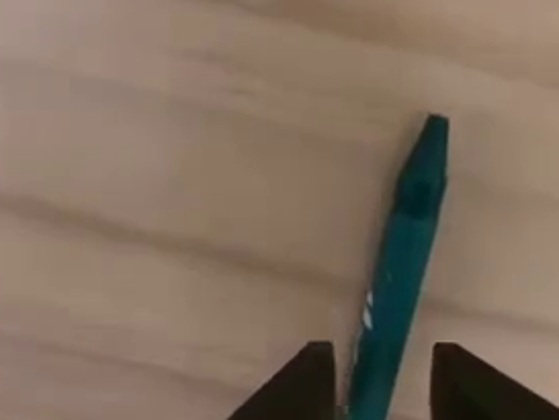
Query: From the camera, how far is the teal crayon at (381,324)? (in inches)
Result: 4.4in
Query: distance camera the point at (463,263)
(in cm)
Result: 11.0cm
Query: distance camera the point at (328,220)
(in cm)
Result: 10.8cm
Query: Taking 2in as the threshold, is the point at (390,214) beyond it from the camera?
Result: yes
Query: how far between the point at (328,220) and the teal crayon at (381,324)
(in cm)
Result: 2.0cm
